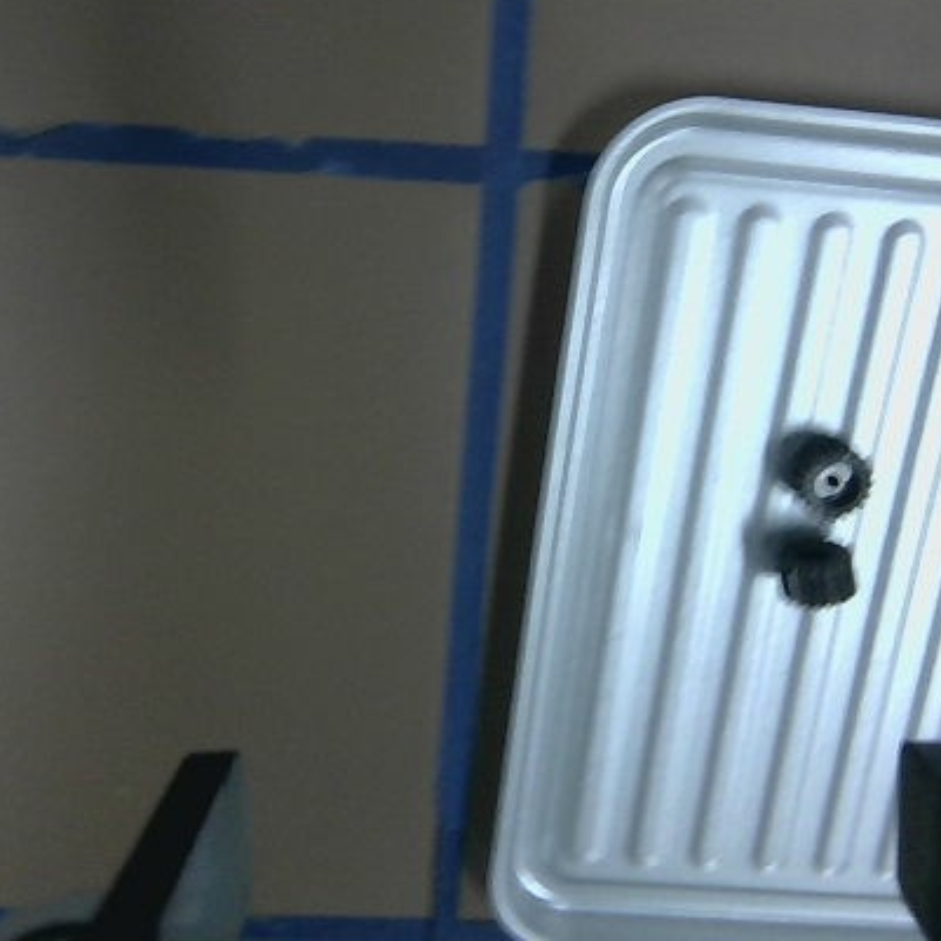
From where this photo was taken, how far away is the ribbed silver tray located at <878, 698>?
33.4 cm

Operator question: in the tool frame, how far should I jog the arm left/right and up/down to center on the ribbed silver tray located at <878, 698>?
right: 10.9 cm; down: 5.6 cm

